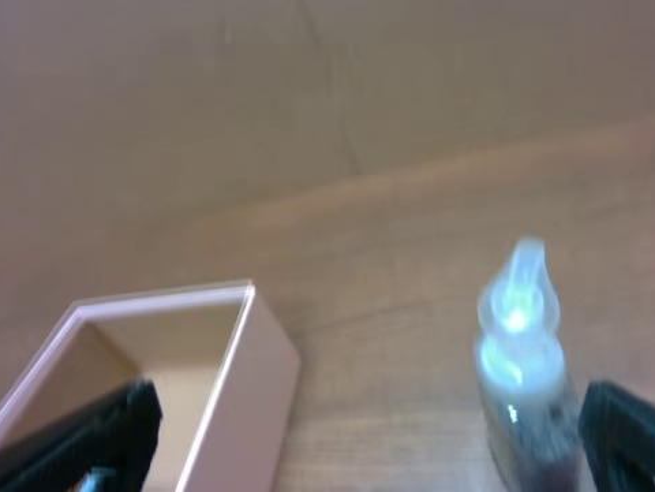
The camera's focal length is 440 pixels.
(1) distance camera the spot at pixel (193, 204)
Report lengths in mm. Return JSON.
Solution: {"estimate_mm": 706}
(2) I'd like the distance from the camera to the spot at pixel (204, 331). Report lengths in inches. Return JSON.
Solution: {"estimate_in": 16.3}
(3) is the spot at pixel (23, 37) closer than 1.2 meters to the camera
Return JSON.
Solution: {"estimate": true}
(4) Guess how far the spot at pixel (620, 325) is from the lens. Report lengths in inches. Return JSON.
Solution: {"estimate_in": 13.2}
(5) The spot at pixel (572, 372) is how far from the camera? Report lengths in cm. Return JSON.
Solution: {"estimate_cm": 32.3}
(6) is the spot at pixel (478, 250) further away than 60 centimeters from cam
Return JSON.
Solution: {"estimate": false}
